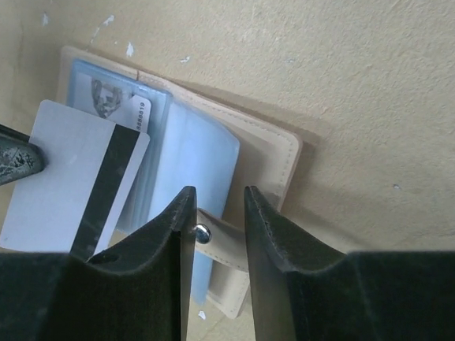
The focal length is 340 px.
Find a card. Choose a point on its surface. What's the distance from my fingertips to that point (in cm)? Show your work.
Where the fingertips would meet: pixel (219, 192), depth: about 15.0 cm
Card: pixel (67, 202), depth: about 17.7 cm
Ahead = object depth - fingertip depth = 17.7 - 15.0 = 2.7 cm
Right of the fingertips: about -7.9 cm
Down from the fingertips: about 0.8 cm
Total distance = sqrt(ahead^2 + right^2 + down^2) = sqrt(2.7^2 + (-7.9)^2 + 0.8^2) = 8.4 cm
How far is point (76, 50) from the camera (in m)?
0.208
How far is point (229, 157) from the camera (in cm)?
15.9
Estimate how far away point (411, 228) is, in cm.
14.5
